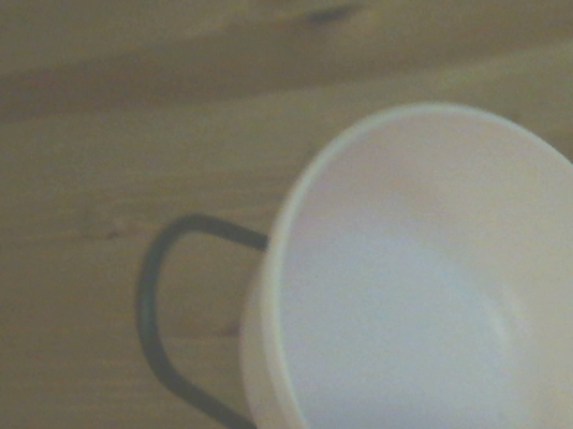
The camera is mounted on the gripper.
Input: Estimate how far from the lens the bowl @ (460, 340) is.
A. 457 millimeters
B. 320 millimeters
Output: B
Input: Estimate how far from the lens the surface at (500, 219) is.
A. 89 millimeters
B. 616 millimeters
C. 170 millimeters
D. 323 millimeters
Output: D
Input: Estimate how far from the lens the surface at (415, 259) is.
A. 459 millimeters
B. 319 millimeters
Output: B
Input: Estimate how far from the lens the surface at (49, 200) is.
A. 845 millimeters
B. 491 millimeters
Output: B
